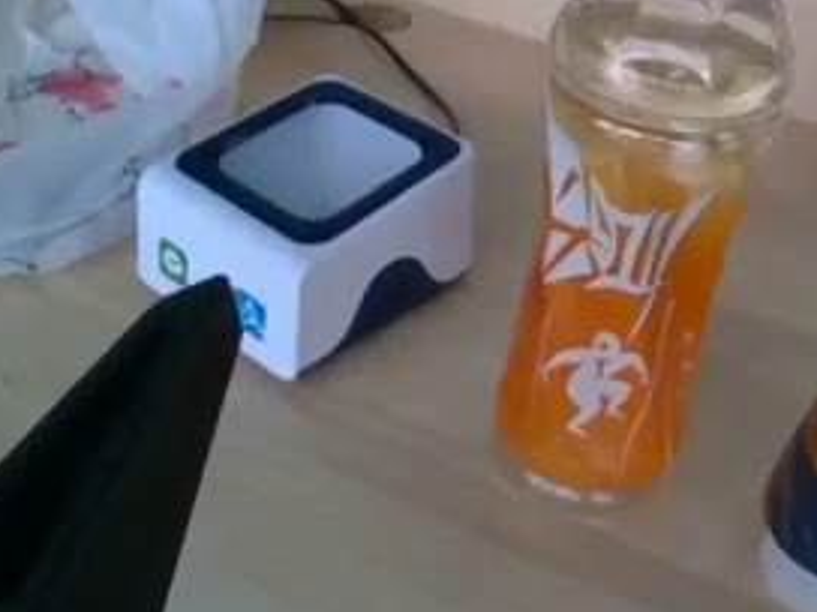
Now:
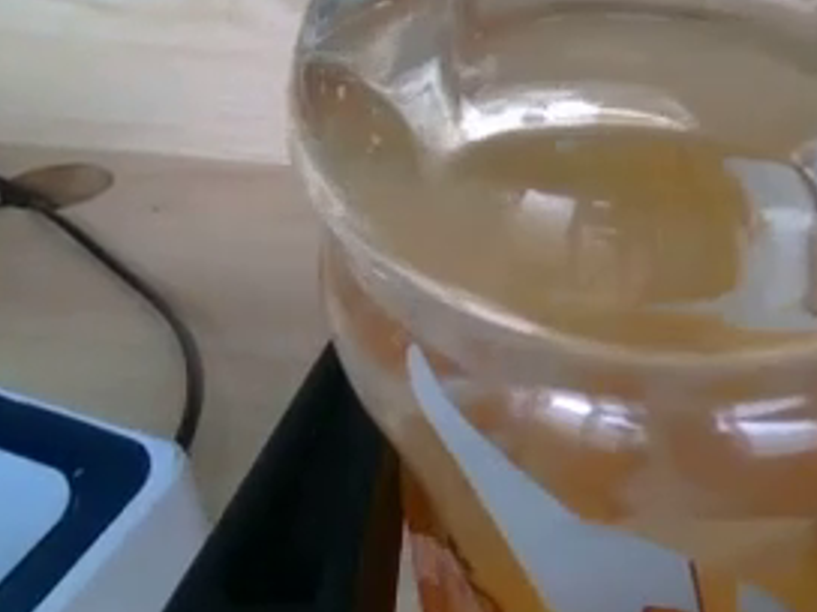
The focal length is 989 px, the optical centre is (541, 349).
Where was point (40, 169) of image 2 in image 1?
[367, 4]
